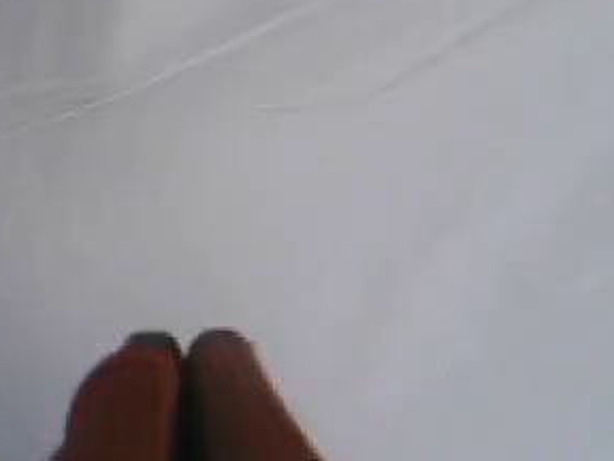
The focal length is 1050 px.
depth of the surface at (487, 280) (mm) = 709
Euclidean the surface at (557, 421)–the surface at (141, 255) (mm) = 298
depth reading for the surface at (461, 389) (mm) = 733
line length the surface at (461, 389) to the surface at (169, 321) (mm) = 199
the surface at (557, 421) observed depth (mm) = 746
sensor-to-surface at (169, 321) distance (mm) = 705
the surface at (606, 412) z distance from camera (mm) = 746
